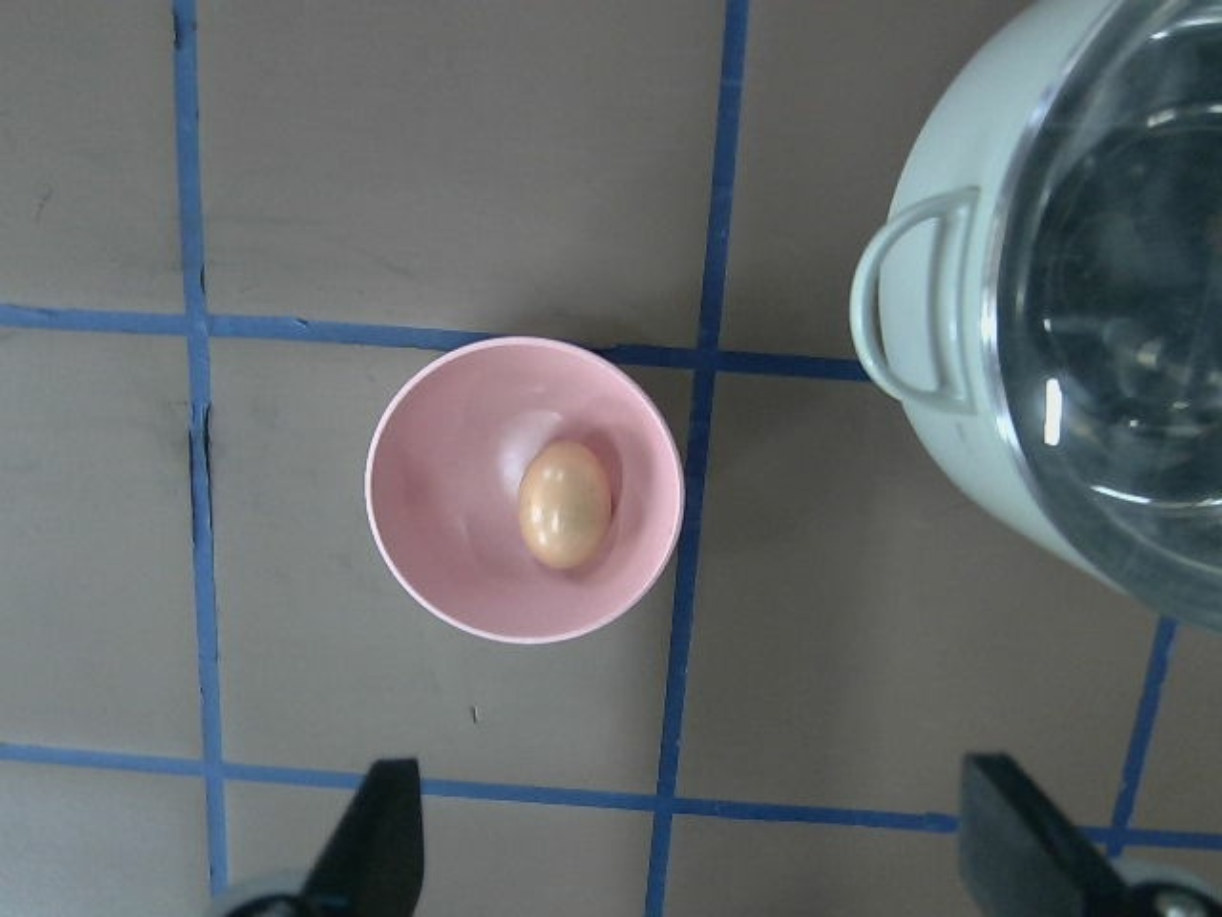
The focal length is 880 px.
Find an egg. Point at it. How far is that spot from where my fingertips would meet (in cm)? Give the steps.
Where the fingertips would meet: pixel (684, 778), depth ≈ 16.0 cm
Egg: pixel (568, 501), depth ≈ 39.7 cm
Ahead = object depth - fingertip depth = 39.7 - 16.0 = 23.7 cm
Right of the fingertips ≈ -3.5 cm
Down from the fingertips ≈ -3.8 cm
Straight-line distance = √(ahead² + right² + down²) = √(23.7² + (-3.5)² + (-3.8)²) = 24.3 cm
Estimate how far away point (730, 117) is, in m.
0.385
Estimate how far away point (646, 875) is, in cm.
47.7
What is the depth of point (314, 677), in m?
0.454
